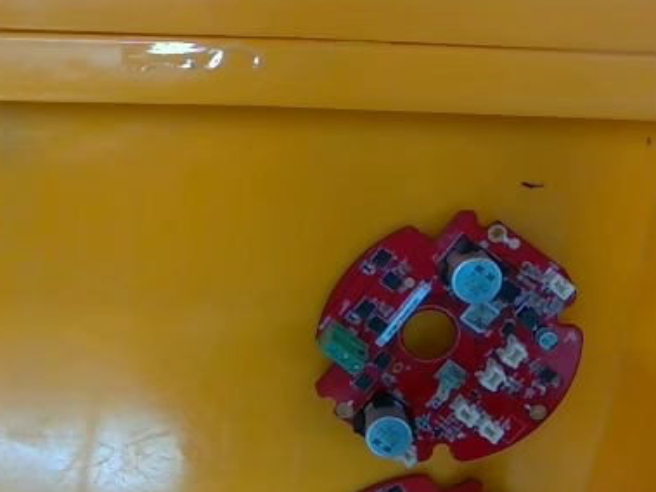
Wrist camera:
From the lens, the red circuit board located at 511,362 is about 9 inches away.
